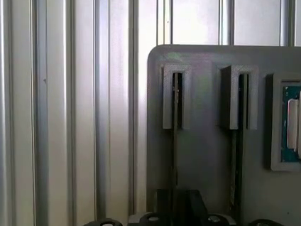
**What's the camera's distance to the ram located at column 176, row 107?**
15.0 centimetres

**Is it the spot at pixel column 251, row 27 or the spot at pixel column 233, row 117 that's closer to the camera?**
the spot at pixel column 233, row 117

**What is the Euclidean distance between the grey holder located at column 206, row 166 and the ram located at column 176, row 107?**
4.9 centimetres

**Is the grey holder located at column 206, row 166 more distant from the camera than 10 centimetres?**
yes

